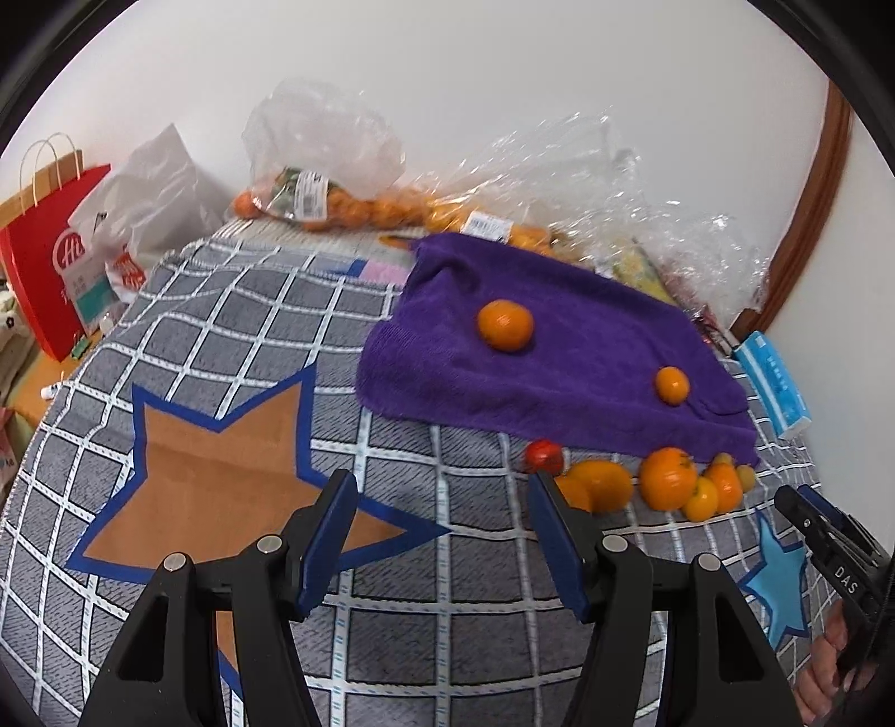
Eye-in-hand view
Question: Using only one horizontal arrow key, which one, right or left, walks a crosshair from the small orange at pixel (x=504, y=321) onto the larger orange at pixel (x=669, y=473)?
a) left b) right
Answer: b

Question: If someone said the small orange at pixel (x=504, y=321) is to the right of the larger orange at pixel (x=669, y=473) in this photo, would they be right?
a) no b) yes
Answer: a

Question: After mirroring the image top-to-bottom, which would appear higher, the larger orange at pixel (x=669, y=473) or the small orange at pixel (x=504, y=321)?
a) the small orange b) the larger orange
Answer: b

